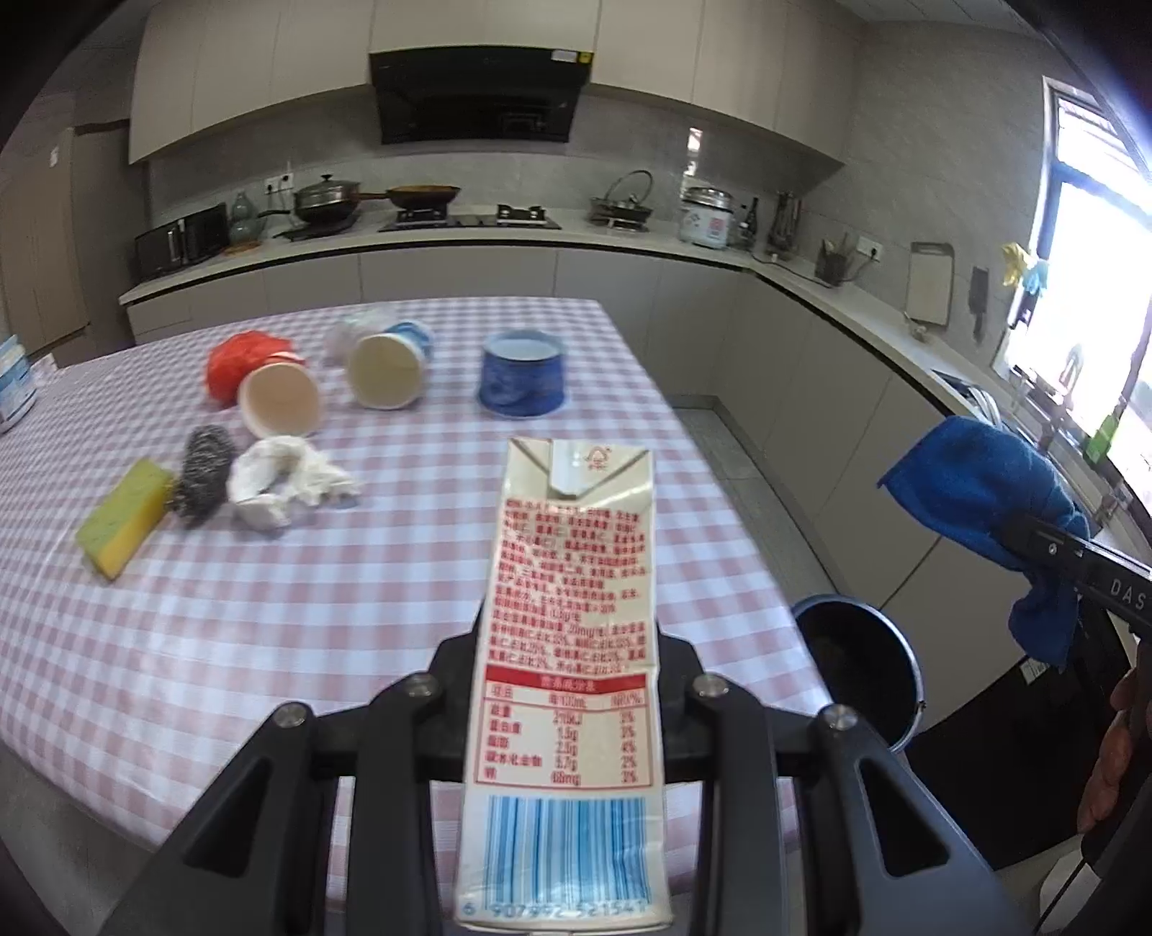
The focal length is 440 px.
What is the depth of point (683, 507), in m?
0.305
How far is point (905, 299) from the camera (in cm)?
134.7
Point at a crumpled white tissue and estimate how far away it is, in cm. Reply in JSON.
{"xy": [281, 479], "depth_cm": 28.3}
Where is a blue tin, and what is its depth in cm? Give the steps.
Pixel: (521, 374)
Edges: (480, 374), (564, 374)
Size in the image = 564 - 480 = 84 px
Physical size ≈ 7.2 cm
Depth = focal length × physical size / size in the image = 440 × 7.2 / 84 = 37.7 cm
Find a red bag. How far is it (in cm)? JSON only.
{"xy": [242, 359], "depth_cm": 34.0}
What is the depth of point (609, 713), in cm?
7.6
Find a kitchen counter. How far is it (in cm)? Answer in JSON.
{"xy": [649, 245], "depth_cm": 155.9}
